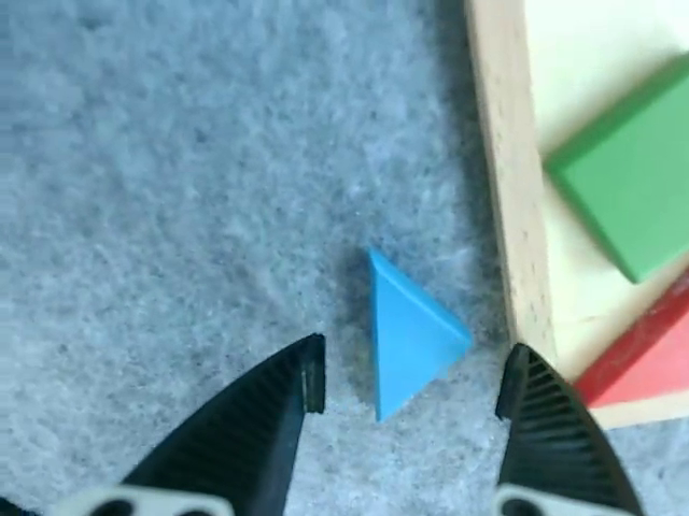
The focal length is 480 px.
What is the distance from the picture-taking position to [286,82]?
0.325ft

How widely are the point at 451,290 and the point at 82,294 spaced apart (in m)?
0.090

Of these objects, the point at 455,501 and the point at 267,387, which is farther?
the point at 455,501

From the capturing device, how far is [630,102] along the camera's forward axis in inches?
3.80

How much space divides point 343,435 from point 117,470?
0.066m

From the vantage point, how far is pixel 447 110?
0.334 feet

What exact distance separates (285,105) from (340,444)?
93mm

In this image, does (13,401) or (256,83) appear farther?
(13,401)

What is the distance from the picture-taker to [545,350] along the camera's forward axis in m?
0.117

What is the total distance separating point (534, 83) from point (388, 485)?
116mm

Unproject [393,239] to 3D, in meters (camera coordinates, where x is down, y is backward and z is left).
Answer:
(-0.004, -0.113, -0.009)

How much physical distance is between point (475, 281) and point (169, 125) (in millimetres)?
77

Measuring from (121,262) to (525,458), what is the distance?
0.096 metres

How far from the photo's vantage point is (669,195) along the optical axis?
9.9cm

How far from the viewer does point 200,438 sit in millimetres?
85

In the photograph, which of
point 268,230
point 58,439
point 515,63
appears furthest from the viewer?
point 58,439

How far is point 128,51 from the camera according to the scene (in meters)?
0.096

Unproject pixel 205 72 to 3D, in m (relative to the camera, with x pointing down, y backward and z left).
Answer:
(-0.037, -0.098, 0.030)

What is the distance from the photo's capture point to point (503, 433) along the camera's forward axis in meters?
0.138

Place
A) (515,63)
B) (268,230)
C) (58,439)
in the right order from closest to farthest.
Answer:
(515,63) → (268,230) → (58,439)

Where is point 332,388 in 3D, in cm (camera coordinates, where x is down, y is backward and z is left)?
(3.5, -13.1, 0.7)

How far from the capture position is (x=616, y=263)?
108mm

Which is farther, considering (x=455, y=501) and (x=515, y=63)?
(x=455, y=501)
